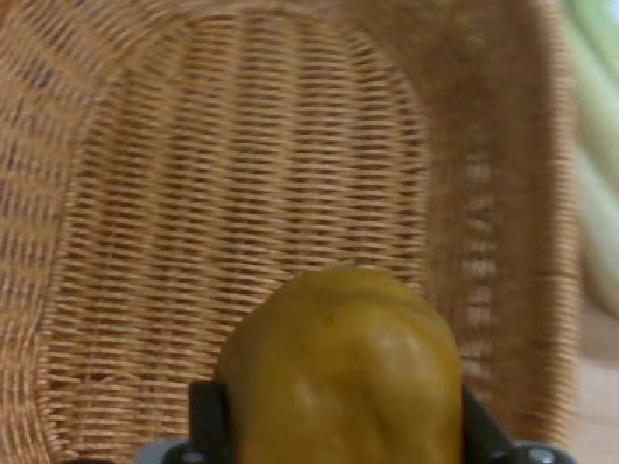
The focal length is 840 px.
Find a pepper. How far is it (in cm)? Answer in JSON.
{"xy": [349, 405], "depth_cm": 14.9}
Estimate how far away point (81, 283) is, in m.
0.41
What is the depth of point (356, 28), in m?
0.42
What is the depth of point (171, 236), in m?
0.40
